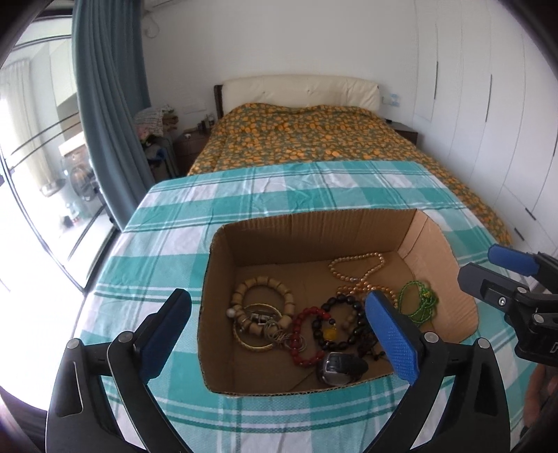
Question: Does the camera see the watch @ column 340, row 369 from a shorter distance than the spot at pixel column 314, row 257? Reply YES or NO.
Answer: YES

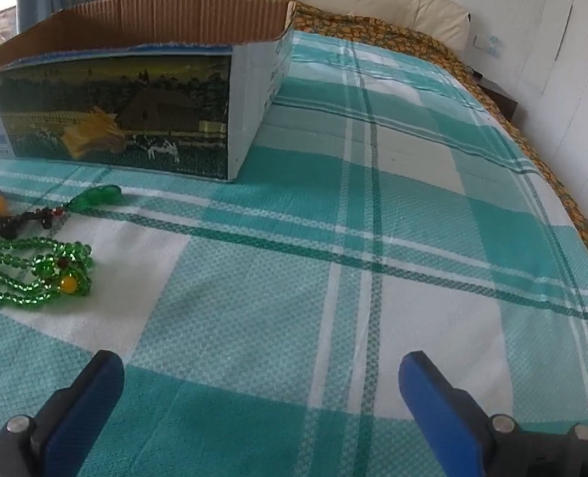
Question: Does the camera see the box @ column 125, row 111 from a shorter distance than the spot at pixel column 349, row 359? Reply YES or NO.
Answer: NO

